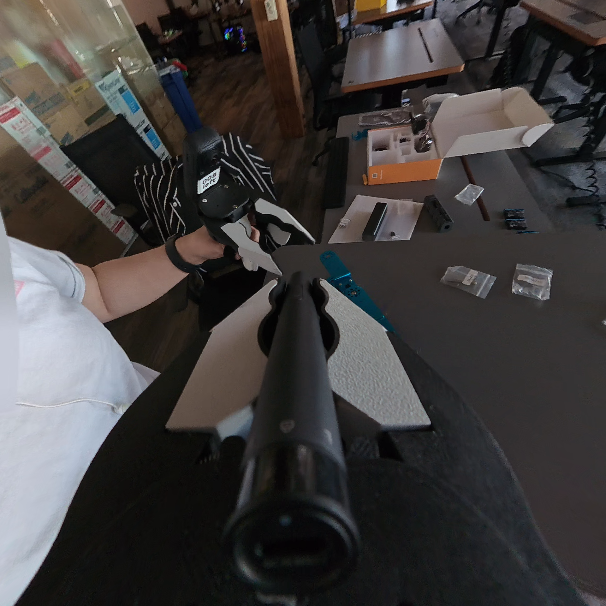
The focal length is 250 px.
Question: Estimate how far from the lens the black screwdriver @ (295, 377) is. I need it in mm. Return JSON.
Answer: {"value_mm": 64}

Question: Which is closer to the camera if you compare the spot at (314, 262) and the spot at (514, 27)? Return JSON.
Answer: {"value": "spot at (314, 262)"}

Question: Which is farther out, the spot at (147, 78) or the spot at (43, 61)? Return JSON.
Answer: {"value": "spot at (147, 78)"}

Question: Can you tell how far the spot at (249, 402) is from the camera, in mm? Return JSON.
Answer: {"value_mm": 70}

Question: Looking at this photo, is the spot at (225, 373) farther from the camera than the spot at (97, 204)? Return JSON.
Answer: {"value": false}

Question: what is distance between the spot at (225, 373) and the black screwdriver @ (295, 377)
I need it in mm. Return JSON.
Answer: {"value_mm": 26}

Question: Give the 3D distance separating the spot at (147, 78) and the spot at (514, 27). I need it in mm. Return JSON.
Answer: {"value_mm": 5042}

